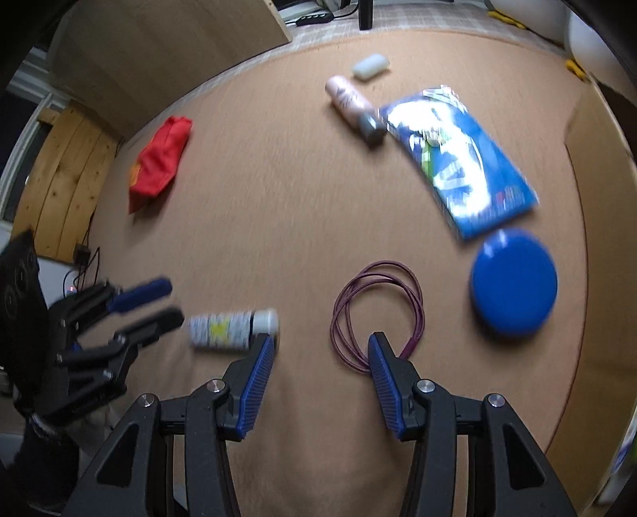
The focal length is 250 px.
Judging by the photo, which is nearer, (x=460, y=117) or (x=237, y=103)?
(x=460, y=117)

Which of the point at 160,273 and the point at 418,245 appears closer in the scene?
the point at 418,245

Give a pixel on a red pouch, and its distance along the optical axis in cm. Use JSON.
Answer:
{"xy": [159, 159], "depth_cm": 21.9}

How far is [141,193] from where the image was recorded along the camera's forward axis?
0.22m

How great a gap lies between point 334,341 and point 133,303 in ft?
0.52

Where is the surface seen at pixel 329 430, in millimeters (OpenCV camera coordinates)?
(6, 92, 125)

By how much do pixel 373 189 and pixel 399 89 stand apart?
0.10 meters

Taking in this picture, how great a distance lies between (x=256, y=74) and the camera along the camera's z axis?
23.1 centimetres

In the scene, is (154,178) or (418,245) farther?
(154,178)

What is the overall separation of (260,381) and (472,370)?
0.10 meters

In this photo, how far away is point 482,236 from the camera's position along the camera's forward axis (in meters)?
0.11

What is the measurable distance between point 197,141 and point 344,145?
20.7 centimetres

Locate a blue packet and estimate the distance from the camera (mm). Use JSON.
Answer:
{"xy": [458, 159], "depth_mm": 114}

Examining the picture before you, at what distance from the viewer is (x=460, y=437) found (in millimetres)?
96

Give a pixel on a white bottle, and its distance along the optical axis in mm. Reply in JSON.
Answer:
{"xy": [233, 329], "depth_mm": 152}

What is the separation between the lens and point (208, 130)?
0.24 m

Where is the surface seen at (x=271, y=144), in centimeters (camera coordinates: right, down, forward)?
(-4.1, -11.2, 18.5)

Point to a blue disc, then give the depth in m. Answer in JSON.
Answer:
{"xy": [514, 282], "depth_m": 0.089}

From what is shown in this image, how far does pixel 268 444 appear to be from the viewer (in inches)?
5.44

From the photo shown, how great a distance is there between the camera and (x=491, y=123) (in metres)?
0.11

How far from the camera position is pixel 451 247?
117 millimetres

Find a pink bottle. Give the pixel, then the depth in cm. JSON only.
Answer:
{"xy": [350, 100], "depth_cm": 13.9}
